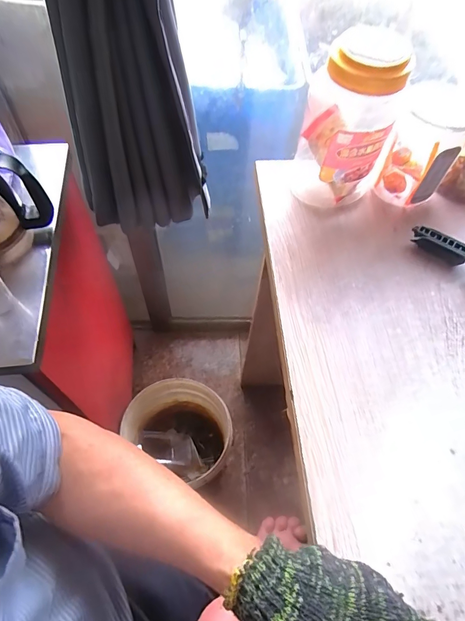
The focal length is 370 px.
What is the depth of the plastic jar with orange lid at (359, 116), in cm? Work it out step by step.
Opposite edges: (374, 25), (323, 209)
Actual size ≈ 22.7 cm
Size in the image = √((374 - 323)² + (209 - 25)²) = 191 px
Depth = focal length · actual size / size in the image = 370 · 22.7 / 191 = 44.0 cm
